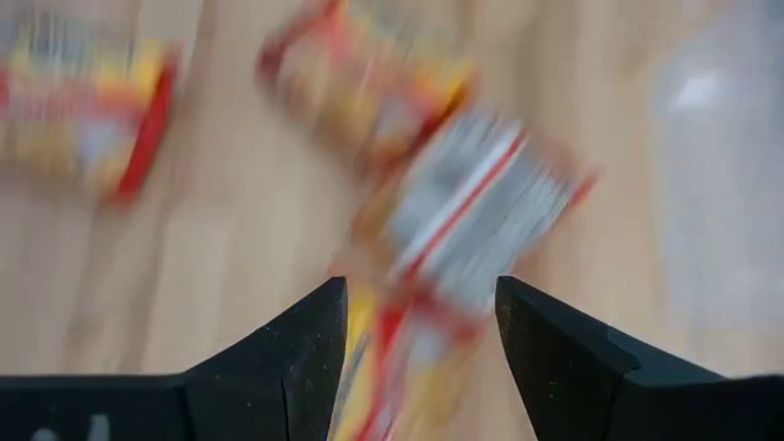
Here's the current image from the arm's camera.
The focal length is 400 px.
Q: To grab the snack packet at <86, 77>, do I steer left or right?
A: left
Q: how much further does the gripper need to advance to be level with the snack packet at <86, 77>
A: 6.9 inches
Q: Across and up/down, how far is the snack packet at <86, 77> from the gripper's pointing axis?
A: left by 8.1 inches, then up by 2.1 inches
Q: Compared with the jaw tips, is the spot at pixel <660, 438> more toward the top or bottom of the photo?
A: bottom
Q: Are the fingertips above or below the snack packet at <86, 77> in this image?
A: below
